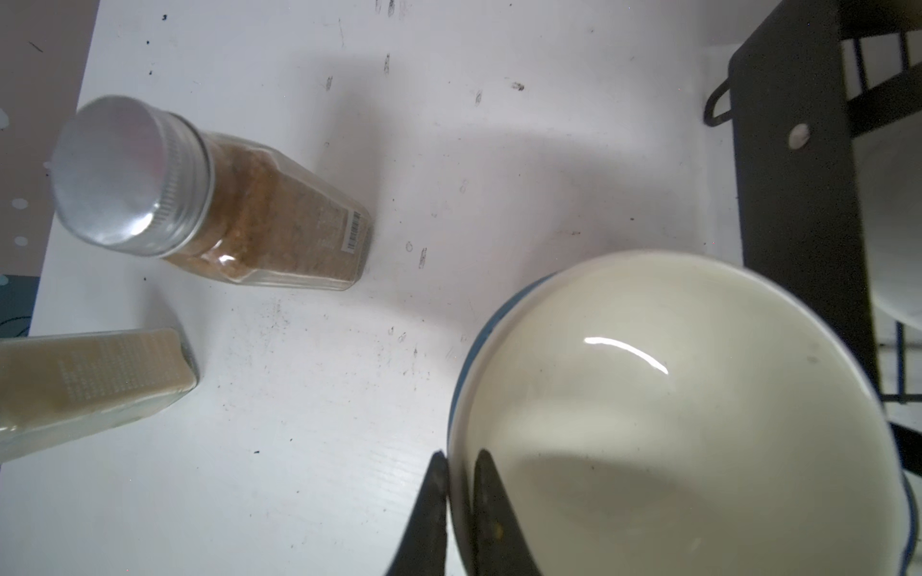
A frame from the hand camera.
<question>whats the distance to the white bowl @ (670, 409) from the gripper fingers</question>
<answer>The fingertips are 2.9 inches from the white bowl @ (670, 409).</answer>
